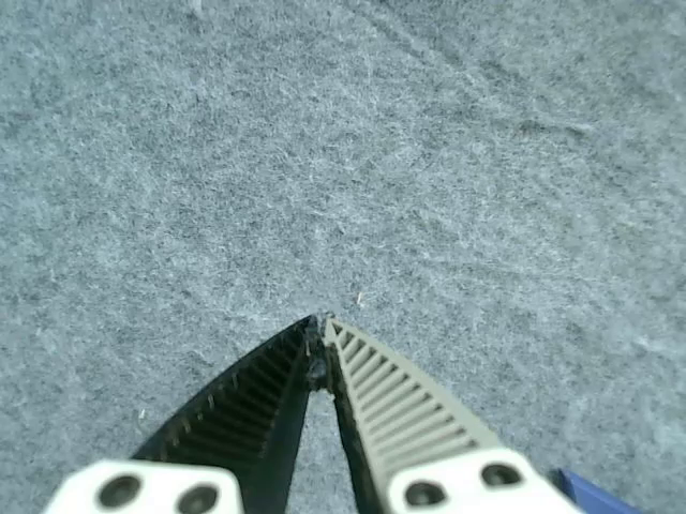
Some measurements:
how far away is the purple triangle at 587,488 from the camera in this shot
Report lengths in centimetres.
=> 15.8 centimetres.
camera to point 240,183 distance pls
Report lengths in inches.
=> 6.2 inches.
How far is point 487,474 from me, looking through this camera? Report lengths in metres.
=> 0.075 metres.
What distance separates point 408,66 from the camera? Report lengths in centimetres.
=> 15.3 centimetres.
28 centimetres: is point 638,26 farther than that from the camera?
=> No.
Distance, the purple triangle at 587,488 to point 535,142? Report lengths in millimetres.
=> 113 millimetres.
